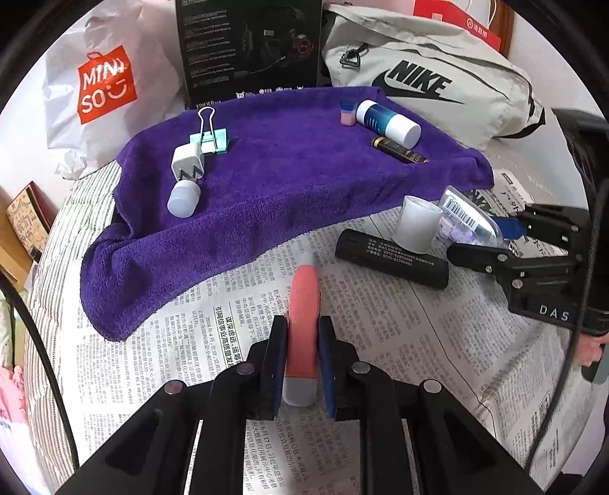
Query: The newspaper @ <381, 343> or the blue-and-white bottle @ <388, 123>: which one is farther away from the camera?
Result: blue-and-white bottle
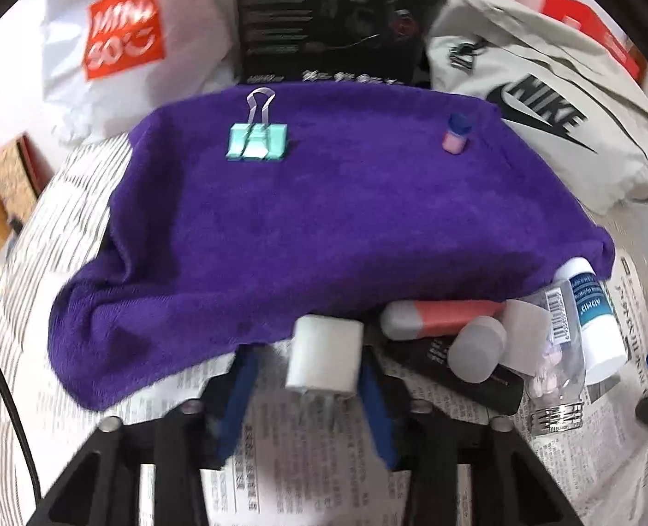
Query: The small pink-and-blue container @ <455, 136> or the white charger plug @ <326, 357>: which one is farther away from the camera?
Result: small pink-and-blue container
